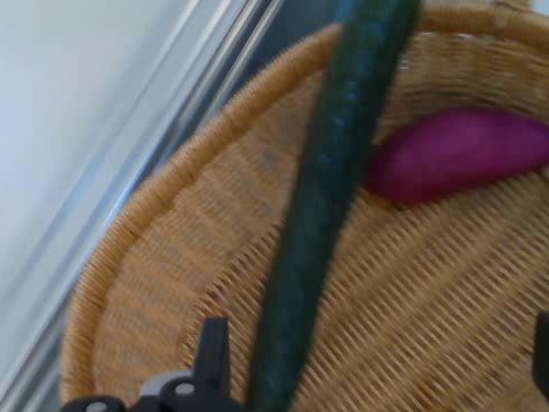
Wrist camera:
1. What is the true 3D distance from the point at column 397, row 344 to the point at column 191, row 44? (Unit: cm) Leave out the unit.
30.9
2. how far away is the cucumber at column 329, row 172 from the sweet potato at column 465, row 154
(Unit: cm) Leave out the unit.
7.8
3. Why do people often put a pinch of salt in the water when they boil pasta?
The salt seasons the pasta as it cooks, giving it more flavour.
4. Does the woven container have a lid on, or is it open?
Open
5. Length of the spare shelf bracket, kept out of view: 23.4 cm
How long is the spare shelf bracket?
The spare shelf bracket is 23.4 cm long.
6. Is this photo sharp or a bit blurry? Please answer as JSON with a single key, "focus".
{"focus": "a bit blurry"}
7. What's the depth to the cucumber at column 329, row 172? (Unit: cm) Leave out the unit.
38.7
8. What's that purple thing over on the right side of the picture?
Looks like a sweet potato
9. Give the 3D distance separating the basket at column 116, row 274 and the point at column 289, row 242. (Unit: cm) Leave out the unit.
11.6
